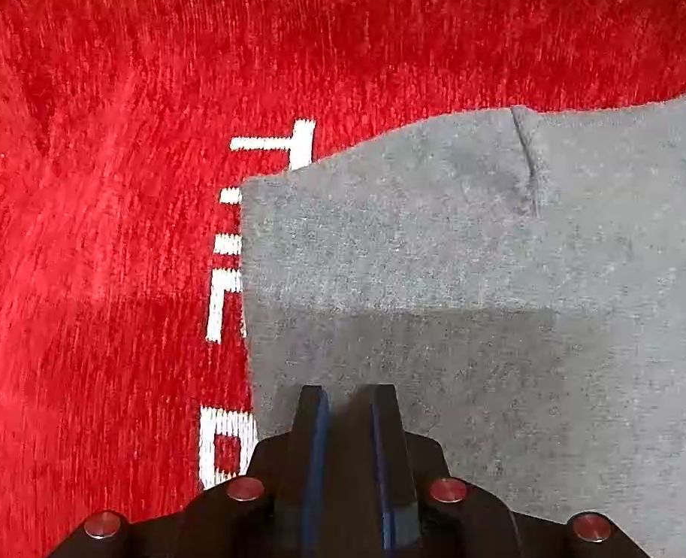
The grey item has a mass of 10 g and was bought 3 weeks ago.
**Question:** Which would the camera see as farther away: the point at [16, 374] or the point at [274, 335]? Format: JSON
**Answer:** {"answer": "point at [16, 374]"}

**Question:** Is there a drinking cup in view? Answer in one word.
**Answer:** No

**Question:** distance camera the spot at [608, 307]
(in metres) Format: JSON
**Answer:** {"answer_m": 0.14}

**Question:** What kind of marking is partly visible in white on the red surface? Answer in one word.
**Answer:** Lettering

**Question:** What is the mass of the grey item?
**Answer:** The grey item has a mass of 10 g.

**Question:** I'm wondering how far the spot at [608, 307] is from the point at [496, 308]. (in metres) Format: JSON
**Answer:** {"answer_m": 0.04}

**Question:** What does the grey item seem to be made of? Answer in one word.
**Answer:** Fabric

